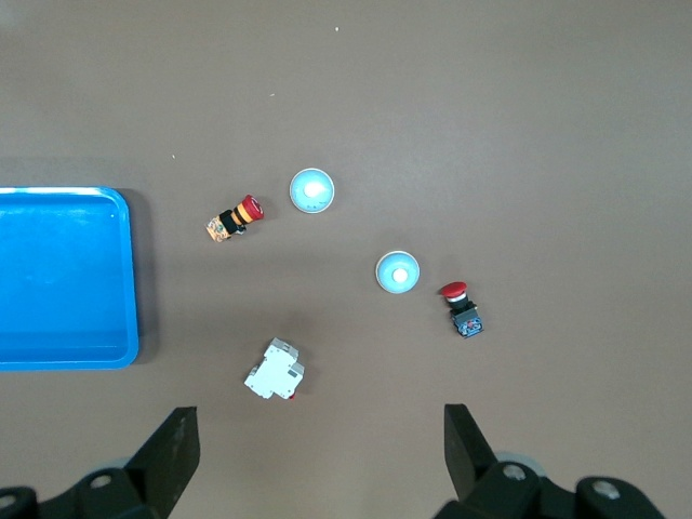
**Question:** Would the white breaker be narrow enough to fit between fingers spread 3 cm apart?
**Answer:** no

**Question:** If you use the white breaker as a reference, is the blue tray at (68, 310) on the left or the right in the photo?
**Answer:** left

